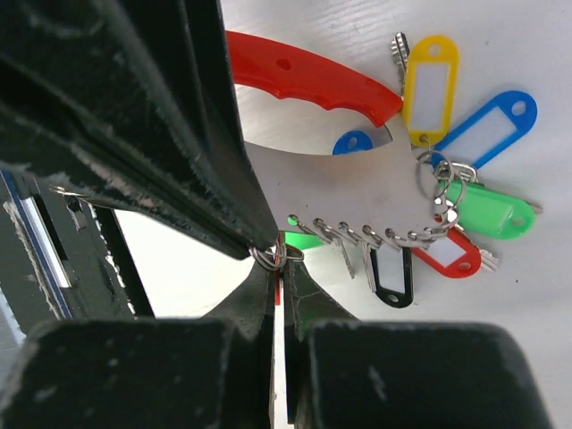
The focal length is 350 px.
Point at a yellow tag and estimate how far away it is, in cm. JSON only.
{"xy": [433, 58], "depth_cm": 15.7}
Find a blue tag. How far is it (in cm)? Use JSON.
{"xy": [507, 116], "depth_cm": 15.6}
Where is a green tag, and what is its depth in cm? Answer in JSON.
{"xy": [489, 214], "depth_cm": 16.3}
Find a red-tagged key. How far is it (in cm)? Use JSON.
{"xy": [451, 255], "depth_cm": 17.5}
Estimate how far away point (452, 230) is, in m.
0.171
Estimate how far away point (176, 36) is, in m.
0.060
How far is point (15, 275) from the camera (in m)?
0.264
